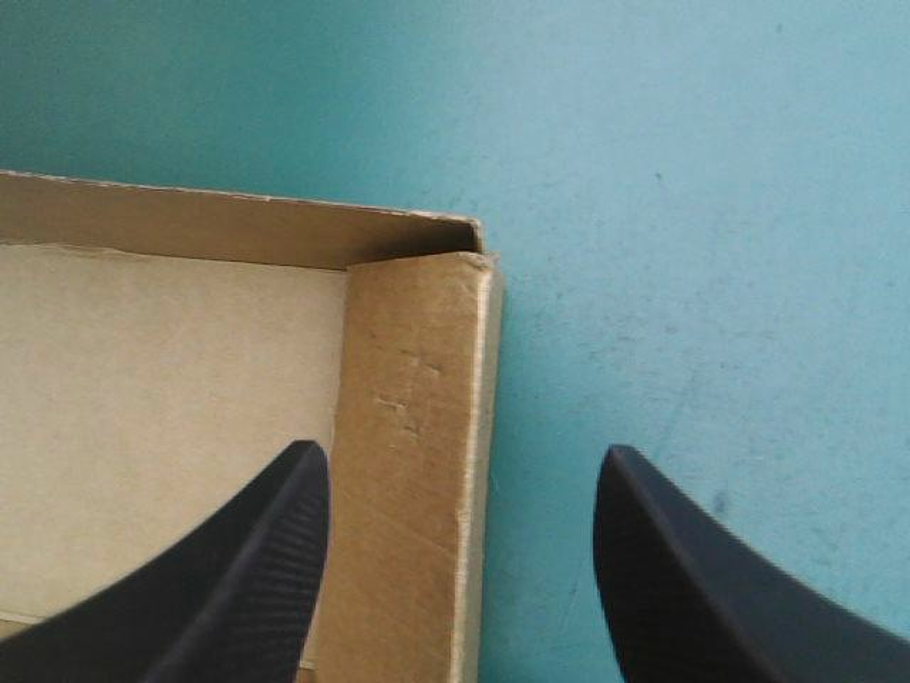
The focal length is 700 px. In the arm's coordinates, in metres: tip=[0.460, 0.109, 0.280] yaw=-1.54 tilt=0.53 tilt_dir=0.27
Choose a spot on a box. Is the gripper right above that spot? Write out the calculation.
Box: pixel (188, 330)
Spot straight below the gripper: (513, 446)
Error right in the picture ≈ -0.153 m
Error up in the picture ≈ 0.050 m
Picture right, in the arm's axes = (cos(yaw), sin(yaw)) = (cos(-1.54), sin(-1.54)) = (0.031, -1.000)
Picture up, in the arm's axes = (-sin(yaw), cos(yaw)) = (1.000, 0.031)
Move = error right · picture right + error up · picture up = -0.153 · (0.031, -1.000) + 0.050 · (1.000, 0.031) = (0.045, 0.155) m
Goal = tip + move = (0.460, 0.109) + (0.045, 0.155) = (0.505, 0.264) m
Length of the move = √(0.045² + 0.155²) = 0.161 m
Lined up (within 0.02 m)? 0.161 ≥ 0.02, so no
